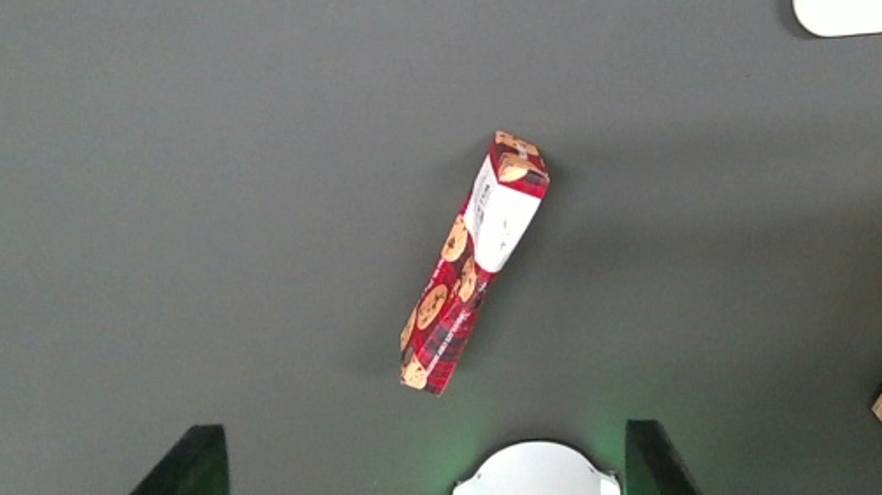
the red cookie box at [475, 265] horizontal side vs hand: right
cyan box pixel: no cyan box in view
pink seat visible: no
